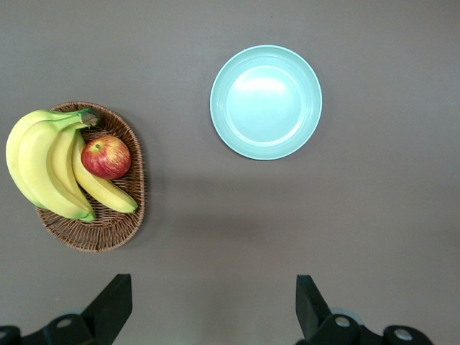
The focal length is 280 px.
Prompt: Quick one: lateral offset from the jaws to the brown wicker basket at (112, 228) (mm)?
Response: About 225 millimeters left, I think.

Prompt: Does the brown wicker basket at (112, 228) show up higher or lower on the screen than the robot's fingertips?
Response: The brown wicker basket at (112, 228) is higher in the camera image.

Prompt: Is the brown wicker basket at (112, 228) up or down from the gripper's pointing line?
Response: You'd move down.

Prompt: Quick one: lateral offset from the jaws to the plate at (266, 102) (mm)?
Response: About 72 millimeters right, I think.

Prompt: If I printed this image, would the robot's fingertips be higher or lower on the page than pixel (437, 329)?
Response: In the image, the robot's fingertips appear higher than pixel (437, 329).

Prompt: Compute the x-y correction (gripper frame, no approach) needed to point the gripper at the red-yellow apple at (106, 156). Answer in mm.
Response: It's 198 millimeters left and 68 millimeters up.

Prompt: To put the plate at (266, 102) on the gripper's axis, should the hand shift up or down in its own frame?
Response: Move up.

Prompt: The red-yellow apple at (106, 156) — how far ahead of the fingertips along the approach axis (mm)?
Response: Close to 299 millimeters.

